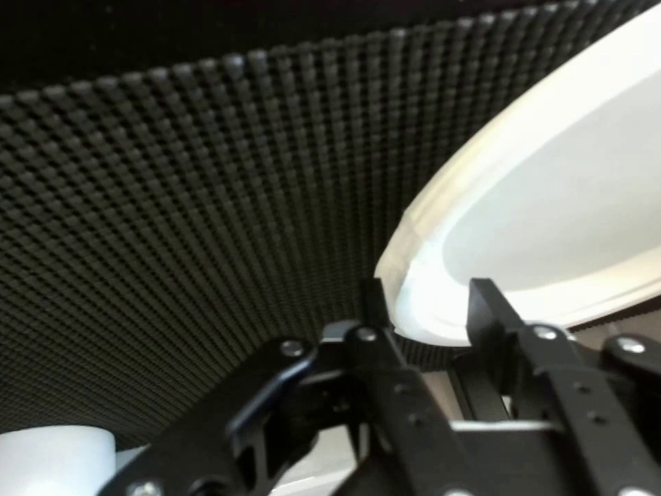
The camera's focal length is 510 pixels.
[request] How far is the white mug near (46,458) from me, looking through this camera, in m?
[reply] about 0.286 metres
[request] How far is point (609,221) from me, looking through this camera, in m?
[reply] about 0.208 metres
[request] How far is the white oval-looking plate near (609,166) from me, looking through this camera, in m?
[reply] about 0.171 metres
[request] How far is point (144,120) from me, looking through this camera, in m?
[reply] about 0.119 metres
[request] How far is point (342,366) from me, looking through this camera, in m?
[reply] about 0.121 metres
